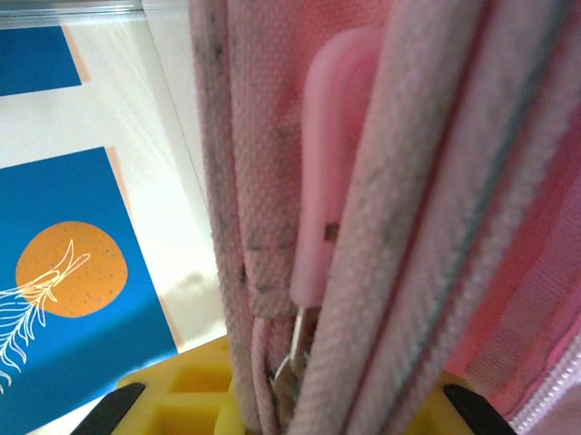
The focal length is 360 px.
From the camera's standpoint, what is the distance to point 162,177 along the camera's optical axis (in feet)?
2.162

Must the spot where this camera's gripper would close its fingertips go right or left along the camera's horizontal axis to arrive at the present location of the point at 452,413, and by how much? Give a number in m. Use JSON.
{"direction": "right", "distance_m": 0.024}

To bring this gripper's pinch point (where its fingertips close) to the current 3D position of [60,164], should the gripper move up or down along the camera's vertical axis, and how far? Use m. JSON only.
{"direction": "up", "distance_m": 0.121}

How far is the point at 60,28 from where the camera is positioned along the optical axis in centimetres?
58.4

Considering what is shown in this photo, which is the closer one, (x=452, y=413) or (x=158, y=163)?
(x=452, y=413)

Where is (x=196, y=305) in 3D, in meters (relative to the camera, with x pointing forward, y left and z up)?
(0.685, 0.177, -0.170)

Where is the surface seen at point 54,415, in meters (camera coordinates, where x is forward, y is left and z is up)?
(0.572, 0.380, -0.321)

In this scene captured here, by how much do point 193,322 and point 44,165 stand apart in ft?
1.224

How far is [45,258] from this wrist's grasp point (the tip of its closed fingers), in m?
0.619

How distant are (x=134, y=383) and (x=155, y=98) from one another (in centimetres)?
67.7

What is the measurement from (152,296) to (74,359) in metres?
0.154

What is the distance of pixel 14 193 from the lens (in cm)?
55.4

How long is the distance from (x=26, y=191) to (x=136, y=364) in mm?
344

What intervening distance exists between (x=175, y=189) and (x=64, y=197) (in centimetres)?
18.1

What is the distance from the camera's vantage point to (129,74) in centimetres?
63.5

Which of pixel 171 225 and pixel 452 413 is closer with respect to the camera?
pixel 452 413

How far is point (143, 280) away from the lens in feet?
2.101

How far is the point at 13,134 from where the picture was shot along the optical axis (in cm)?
55.5

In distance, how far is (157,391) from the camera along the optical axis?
0.200 ft

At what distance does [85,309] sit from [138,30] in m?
0.502

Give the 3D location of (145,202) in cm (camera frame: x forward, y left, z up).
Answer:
(64.5, 25.9, 2.7)

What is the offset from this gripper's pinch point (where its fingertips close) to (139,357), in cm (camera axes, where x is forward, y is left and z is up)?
(54.1, 26.9, -21.8)

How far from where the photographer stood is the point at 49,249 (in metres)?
0.573

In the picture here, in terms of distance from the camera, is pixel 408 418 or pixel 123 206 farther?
pixel 123 206

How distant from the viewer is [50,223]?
1.885 feet
